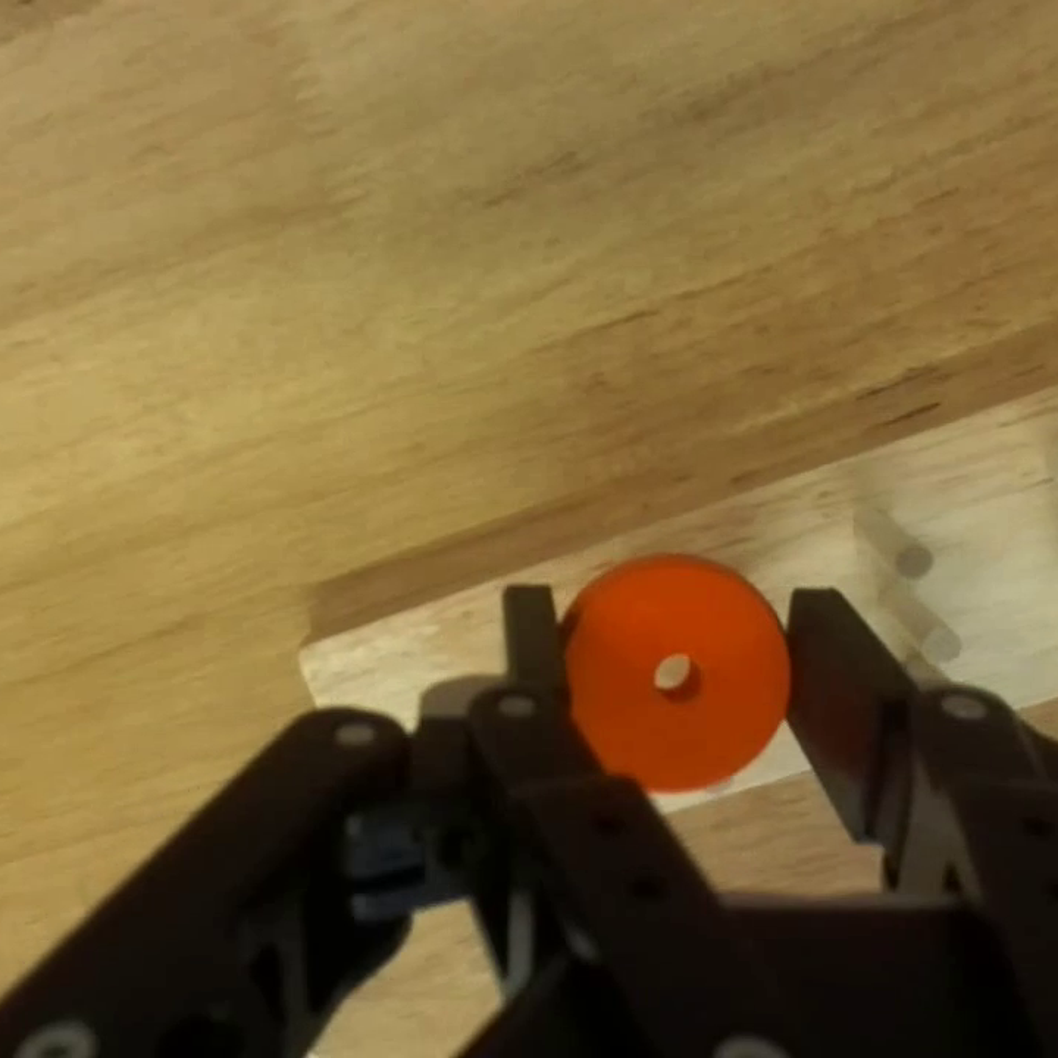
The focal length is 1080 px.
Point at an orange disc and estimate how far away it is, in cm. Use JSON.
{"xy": [678, 659], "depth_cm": 16.7}
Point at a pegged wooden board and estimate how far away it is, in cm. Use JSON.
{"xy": [1036, 541], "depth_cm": 18.8}
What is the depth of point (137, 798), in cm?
22.9
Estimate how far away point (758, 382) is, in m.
0.198
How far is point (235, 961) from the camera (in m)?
0.087
